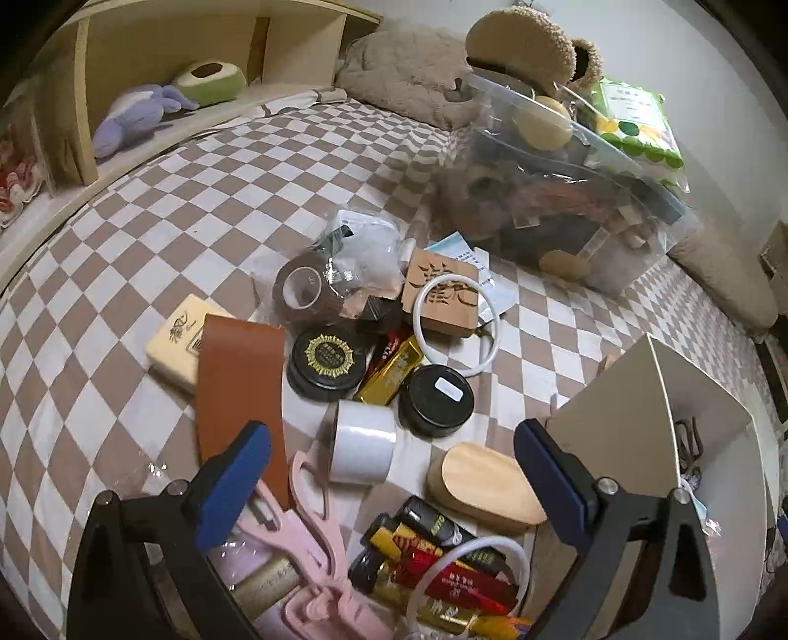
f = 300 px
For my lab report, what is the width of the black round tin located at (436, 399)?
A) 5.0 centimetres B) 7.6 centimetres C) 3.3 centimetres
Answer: A)
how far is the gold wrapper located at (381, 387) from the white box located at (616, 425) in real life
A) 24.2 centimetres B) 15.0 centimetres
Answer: B)
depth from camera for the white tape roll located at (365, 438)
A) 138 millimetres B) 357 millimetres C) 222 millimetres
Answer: A)
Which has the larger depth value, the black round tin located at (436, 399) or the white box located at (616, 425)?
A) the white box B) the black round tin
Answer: B)
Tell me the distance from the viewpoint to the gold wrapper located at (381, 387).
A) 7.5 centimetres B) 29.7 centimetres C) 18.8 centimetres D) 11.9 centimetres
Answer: C)
